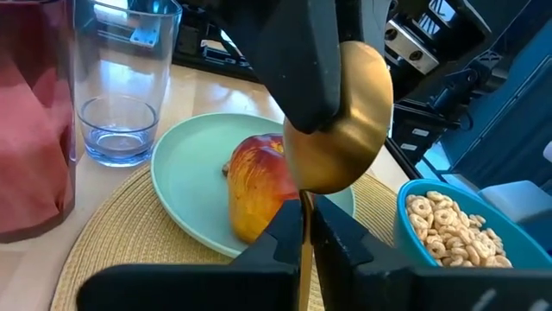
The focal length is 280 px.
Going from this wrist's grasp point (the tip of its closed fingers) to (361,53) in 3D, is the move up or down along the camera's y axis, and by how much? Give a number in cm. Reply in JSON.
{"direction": "up", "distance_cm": 4.7}

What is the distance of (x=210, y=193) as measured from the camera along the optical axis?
26.1 centimetres

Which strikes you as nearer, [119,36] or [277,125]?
[119,36]

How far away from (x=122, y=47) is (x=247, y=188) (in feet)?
0.453

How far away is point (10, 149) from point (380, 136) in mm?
169

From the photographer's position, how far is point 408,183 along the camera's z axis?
0.276 meters

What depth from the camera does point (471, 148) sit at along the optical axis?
7.566 ft

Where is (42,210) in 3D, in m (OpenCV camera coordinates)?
(-0.150, 0.033, 0.176)

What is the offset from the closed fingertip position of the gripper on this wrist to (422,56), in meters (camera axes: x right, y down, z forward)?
(0.062, -0.070, 0.029)

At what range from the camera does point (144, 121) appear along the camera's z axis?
0.257m

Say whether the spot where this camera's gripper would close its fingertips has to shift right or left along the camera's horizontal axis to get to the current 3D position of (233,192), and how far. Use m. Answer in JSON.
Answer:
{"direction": "left", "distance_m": 0.044}

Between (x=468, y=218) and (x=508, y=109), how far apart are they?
237.9cm

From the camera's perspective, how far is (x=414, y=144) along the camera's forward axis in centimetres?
68.1

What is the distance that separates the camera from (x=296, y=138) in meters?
0.084

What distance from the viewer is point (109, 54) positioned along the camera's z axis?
20.3 centimetres

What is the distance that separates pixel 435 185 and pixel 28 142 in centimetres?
33.4

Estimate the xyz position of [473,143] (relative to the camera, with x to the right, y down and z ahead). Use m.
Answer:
(1.620, -0.122, 2.294)

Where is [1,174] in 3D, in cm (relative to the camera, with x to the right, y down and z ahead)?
(-14.0, 0.8, 14.0)

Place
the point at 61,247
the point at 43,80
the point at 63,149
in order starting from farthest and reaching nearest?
the point at 61,247
the point at 63,149
the point at 43,80

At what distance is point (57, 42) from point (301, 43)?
118 mm

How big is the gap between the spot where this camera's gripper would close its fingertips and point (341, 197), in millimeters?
188

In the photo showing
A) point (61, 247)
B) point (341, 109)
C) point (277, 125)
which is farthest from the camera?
point (277, 125)

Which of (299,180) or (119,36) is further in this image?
(119,36)

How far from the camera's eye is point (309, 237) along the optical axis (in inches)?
3.68

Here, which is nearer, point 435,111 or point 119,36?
point 119,36

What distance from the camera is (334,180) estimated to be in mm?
78

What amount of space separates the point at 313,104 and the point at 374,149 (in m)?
0.019
